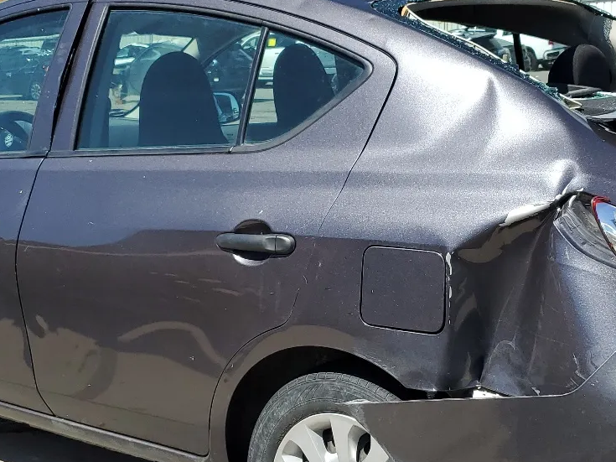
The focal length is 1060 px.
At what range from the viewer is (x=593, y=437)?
225 centimetres

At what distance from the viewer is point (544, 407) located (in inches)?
90.4

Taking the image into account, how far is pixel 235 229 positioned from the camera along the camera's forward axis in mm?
2782

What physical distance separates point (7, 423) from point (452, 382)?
2.80m

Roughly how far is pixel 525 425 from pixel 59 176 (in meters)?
1.69

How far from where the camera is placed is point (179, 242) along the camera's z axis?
2.89 m

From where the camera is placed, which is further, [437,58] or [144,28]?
[144,28]

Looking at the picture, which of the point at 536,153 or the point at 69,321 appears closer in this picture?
the point at 536,153

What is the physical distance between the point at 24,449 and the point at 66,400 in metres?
1.08

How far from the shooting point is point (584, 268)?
2272 mm

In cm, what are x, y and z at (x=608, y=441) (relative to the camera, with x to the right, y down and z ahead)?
(64, 45, 224)

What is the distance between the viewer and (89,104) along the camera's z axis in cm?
333

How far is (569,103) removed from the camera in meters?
2.57

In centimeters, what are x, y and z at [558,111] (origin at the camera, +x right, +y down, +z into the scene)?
(58, -27, 244)

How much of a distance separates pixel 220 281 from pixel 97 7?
1.11 meters

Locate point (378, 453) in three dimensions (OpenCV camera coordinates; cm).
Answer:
(17, 54, 260)

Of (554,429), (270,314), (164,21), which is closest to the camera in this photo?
(554,429)

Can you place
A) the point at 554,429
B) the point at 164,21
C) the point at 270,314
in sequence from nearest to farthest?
the point at 554,429 < the point at 270,314 < the point at 164,21

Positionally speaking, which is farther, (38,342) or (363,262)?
(38,342)

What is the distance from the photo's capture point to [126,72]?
130 inches

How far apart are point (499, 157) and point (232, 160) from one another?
0.79 metres

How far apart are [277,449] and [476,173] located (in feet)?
2.99

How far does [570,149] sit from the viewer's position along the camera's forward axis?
2.37m
